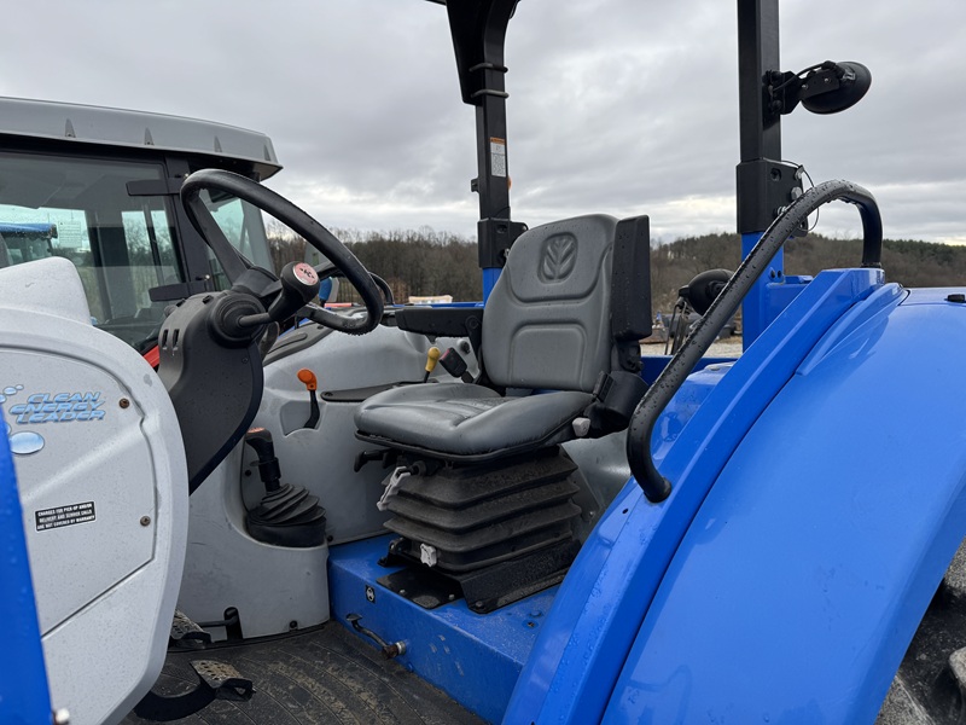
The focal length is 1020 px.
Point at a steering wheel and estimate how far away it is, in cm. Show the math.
Location: (295, 225)
Endpoints: (186, 179), (382, 314)
Size in pixels = sqrt((382 - 186)^2 + (314 - 179)^2) = 238 px
Actual size ≈ 36.7 cm
Depth = focal length * actual size / size in pixels = 1020 * 36.7 / 238 = 157.3 cm
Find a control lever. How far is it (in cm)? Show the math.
Location: (281, 503)
Endpoints: (250, 430), (302, 546)
Size in pixels = sqrt((302 - 250)^2 + (546 - 430)^2) = 127 px
Actual size ≈ 26.3 cm
Depth = focal length * actual size / size in pixels = 1020 * 26.3 / 127 = 211.2 cm
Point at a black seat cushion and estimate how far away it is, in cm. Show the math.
Location: (469, 419)
Endpoints: (355, 419), (592, 400)
Size in pixels = sqrt((592 - 355)^2 + (419 - 400)^2) = 238 px
Actual size ≈ 45.8 cm
Depth = focal length * actual size / size in pixels = 1020 * 45.8 / 238 = 196.3 cm
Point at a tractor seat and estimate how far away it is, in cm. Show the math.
Location: (539, 349)
Endpoints: (418, 453), (647, 250)
Size in pixels = sqrt((647 - 418)^2 + (453 - 250)^2) = 306 px
Actual size ≈ 64.3 cm
Depth = focal length * actual size / size in pixels = 1020 * 64.3 / 306 = 214.3 cm
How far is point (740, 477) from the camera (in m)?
1.349
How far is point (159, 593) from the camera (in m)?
1.343
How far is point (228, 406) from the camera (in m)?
1.590
